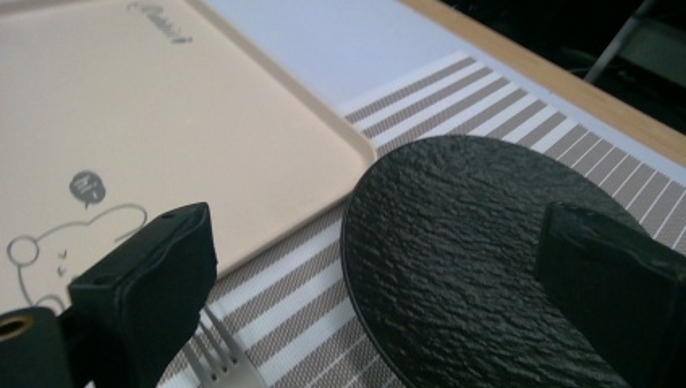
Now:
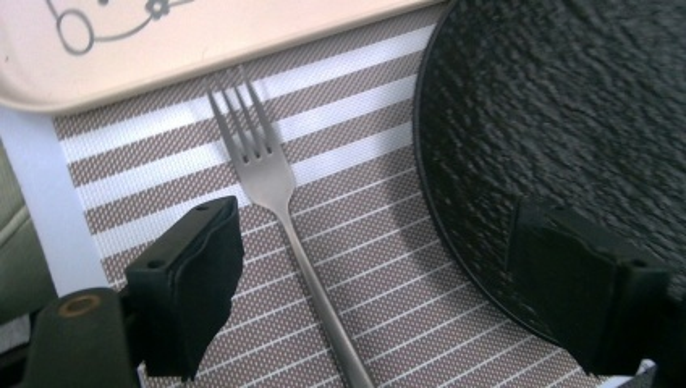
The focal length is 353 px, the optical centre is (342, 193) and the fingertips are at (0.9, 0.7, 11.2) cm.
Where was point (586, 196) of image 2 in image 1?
[517, 305]
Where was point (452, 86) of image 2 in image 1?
[371, 256]
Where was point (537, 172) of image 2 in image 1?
[469, 299]
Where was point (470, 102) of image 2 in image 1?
[390, 263]
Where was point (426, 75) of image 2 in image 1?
[347, 255]
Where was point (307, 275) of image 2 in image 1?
out of view
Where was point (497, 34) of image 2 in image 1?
[391, 210]
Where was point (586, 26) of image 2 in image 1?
[450, 185]
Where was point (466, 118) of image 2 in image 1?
[392, 277]
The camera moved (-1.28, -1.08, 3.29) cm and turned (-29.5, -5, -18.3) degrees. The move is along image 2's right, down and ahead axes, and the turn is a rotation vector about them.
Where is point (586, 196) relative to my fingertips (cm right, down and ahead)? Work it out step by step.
In image 1: (517, 305)
Lens distortion: small
Without the rotation = (517, 305) rotated by (29.5, 5, 18.3) degrees = (529, 176)
Disparity in x = 529 − 586 = -57 px
Pixels from centre = 529 − 342 = 187 px
Depth = (focal length × move right − pixels from centre × move ahead) / disparity = (353 × (-1.28) − 187 × 3.29) / (-57) = (-451.84 − 615.23) / (-57) = -1067.07 / (-57) = 18.7 cm
Right of the camera = (x − centre x) × depth / focal length = (586 − 342) × 18.7 / 353 = 12.9 cm
Down from the camera = (y − centre y) × depth / focal length = (196 − 193) × 18.7 / 353 = 0.2 cm
From the fingertips = (right, down, depth) − fingertips = (12.9, 0.2, 18.7) − (0.9, 0.7, 11.2) = (12.0, -0.5, 7.5) cm
Between the fingers? no
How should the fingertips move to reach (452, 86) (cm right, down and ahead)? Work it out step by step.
In image 1: (371, 256)
Lens distortion: small
Without the rotation = (371, 256) rotated by (29.5, 5, 18.3) degrees = (412, 83)
Disparity in x = 412 − 452 = -40 px
Pixels from centre = 412 − 342 = 70 px
Depth = (focal length × move right − pixels from centre × move ahead) / disparity = (353 × (-1.28) − 70 × 3.29) / (-40) = (-451.84 − 230.3) / (-40) = -682.14 / (-40) = 17.1 cm
Right of the camera = (x − centre x) × depth / focal length = (452 − 342) × 17.1 / 353 = 5.3 cm
Down from the camera = (y − centre y) × depth / focal length = (86 − 193) × 17.1 / 353 = -5.2 cm
From the fingertips = (right, down, depth) − fingertips = (5.3, -5.2, 17.1) − (0.9, 0.7, 11.2) = (4.4, -5.9, 5.9) cm
Between the fingers? no
